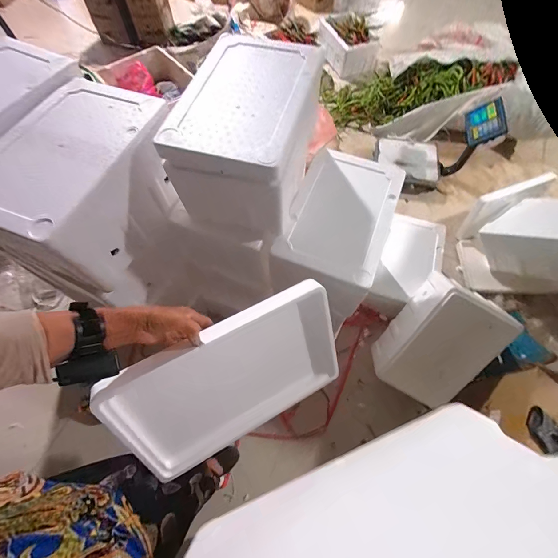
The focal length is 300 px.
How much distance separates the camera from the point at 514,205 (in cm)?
130.1

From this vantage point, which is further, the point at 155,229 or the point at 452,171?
the point at 452,171

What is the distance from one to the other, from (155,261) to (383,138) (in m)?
1.510

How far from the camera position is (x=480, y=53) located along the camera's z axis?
6.743 ft

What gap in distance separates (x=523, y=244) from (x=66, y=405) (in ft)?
6.348

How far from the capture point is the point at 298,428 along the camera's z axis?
109.4cm

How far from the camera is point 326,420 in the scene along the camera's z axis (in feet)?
3.559

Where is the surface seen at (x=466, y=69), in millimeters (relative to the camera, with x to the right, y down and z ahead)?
(1004, -1125, 1598)

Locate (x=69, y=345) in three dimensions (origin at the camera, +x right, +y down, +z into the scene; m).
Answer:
(-0.271, 0.086, 0.386)

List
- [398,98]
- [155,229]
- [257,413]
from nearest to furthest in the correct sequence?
[257,413], [155,229], [398,98]

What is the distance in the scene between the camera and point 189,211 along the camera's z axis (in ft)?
2.488

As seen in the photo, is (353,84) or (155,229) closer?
(155,229)

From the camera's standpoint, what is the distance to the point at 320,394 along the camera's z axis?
1.107m

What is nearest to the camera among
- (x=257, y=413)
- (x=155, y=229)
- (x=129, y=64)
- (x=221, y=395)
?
(x=221, y=395)

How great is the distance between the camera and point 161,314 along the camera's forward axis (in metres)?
0.453

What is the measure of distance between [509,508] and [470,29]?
8.850 feet

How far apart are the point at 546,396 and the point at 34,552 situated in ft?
3.352

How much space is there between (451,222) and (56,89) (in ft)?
5.411

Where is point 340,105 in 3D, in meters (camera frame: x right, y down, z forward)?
(0.406, -1.157, 1.981)

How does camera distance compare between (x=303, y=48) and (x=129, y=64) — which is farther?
(x=129, y=64)

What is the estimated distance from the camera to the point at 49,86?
0.695 meters

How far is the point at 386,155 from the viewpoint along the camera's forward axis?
1631mm

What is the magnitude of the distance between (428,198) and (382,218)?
1.012 meters
